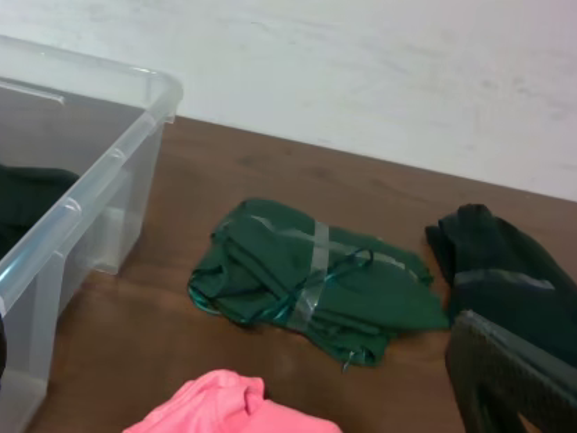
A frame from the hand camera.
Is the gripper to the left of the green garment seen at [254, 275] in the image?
yes
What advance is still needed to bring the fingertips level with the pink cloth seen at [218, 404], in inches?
3.6
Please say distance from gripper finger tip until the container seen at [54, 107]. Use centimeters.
31.7
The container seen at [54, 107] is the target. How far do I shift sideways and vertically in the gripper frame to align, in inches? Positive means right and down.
(-5.5, 1.0)
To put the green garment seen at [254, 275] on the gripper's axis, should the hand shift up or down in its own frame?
down
